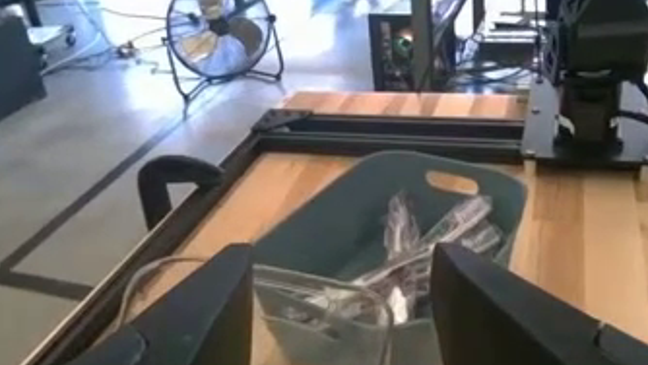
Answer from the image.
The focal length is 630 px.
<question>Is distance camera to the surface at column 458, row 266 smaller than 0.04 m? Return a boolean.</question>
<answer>false</answer>
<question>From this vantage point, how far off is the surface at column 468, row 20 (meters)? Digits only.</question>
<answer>2.83</answer>
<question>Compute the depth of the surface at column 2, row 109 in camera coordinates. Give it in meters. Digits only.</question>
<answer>3.50</answer>
